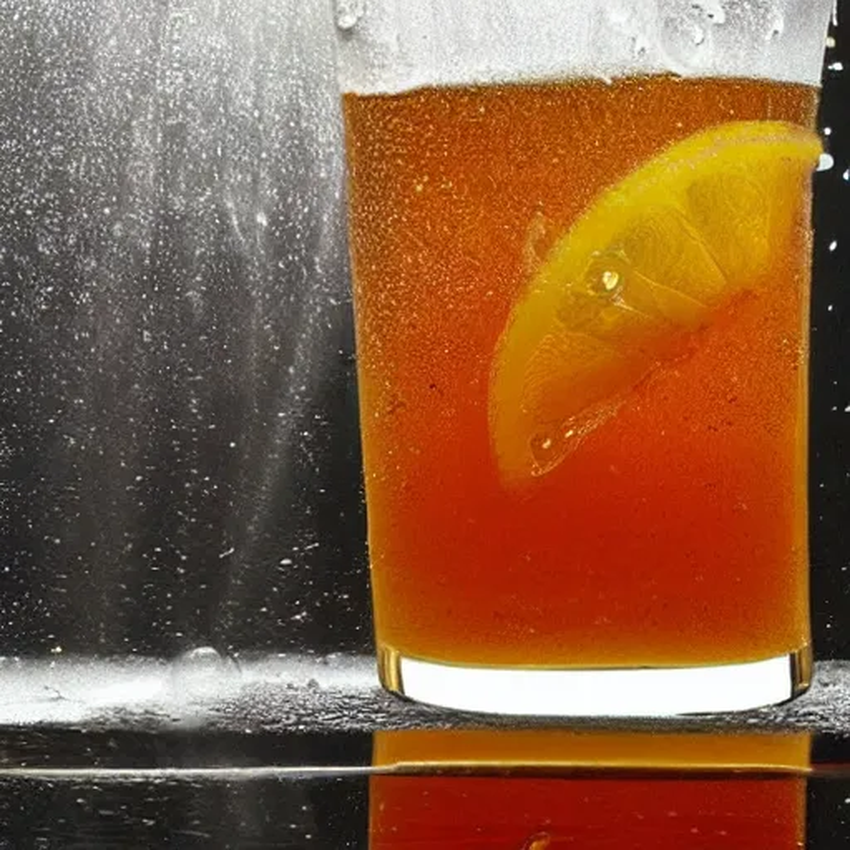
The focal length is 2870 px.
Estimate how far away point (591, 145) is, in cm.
39.6
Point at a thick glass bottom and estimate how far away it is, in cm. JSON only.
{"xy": [598, 686], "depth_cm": 40.2}
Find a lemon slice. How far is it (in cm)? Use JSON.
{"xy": [639, 284], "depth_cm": 39.6}
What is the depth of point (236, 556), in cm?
46.3
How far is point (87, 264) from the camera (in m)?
0.46
